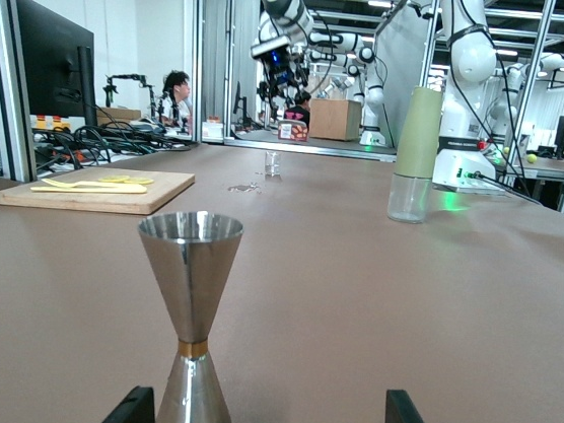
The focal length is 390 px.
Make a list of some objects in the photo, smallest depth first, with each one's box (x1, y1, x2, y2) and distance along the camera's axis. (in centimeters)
- yellow plastic cutlery: [30, 184, 147, 194], 68.4 cm
- small clear glass: [387, 174, 432, 223], 71.5 cm
- black computer monitor: [16, 0, 97, 125], 126.0 cm
- small clear glass: [265, 151, 281, 177], 126.3 cm

